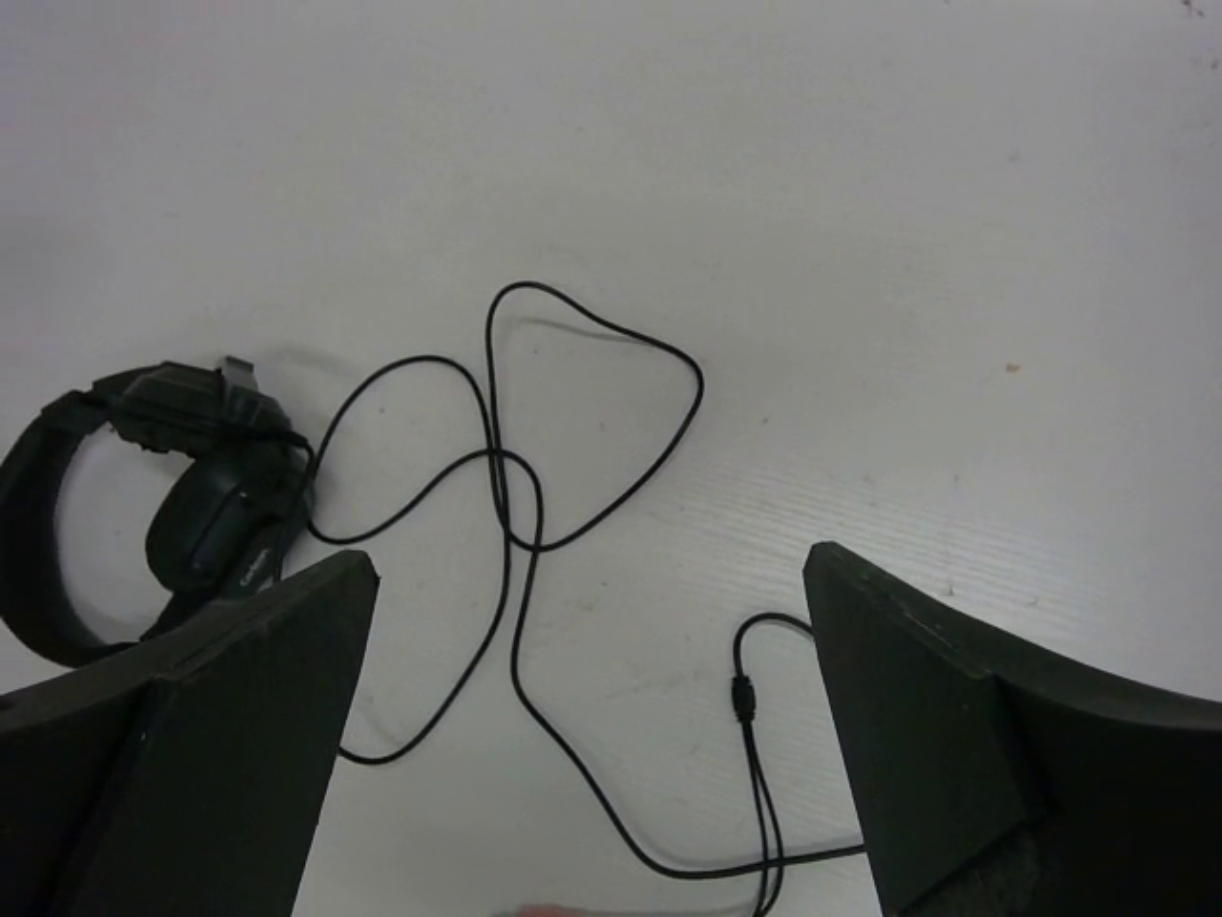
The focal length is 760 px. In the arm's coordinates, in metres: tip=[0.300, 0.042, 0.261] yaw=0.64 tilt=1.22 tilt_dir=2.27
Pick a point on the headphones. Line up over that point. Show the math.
Headphones: at (226, 524)
Spot straight below the gripper: (686, 661)
Error right in the picture ≈ -0.218 m
Error up in the picture ≈ 0.065 m
Picture right, in the arm's axes = (cos(yaw), sin(yaw)) = (cos(0.64), sin(0.64)) = (0.802, 0.597)
Picture up, in the arm's axes = (-sin(yaw), cos(yaw)) = (-0.597, 0.802)
Move = error right × picture right + error up × picture up = -0.218 × (0.802, 0.597) + 0.065 × (-0.597, 0.802) = (-0.214, -0.078) m
Target = tip + move = (0.300, 0.042) + (-0.214, -0.078) = (0.086, -0.036) m
Distance to move = √((-0.214)² + (-0.078)²) = 0.228 m
Lined up before moving (within 0.02 m)? 0.228 ≥ 0.02, so no
